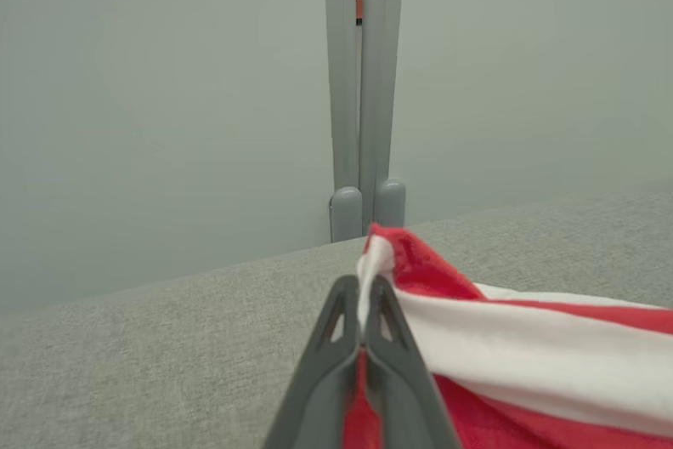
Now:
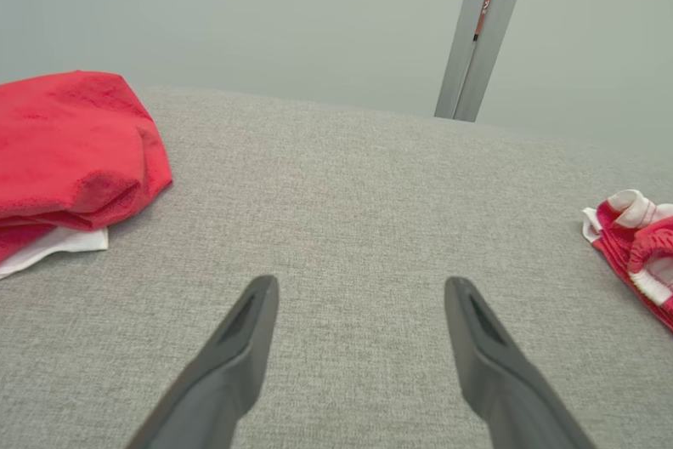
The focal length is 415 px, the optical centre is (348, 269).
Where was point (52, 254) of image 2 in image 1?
out of view
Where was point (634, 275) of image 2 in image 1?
out of view
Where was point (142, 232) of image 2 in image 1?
out of view
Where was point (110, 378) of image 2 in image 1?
out of view
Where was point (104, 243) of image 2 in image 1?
out of view
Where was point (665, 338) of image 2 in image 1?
out of view
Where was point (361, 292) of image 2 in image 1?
out of view
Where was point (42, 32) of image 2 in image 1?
out of view
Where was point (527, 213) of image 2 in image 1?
out of view
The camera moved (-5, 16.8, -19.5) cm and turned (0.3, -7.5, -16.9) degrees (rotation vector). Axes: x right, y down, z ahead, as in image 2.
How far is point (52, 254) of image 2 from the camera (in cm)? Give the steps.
Same point in image 1: out of view, so can't triangulate
Depth by eye ≈ 19.9 cm
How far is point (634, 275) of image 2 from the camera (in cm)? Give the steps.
Same point in image 1: out of view, so can't triangulate
Depth by eye ≈ 21.9 cm
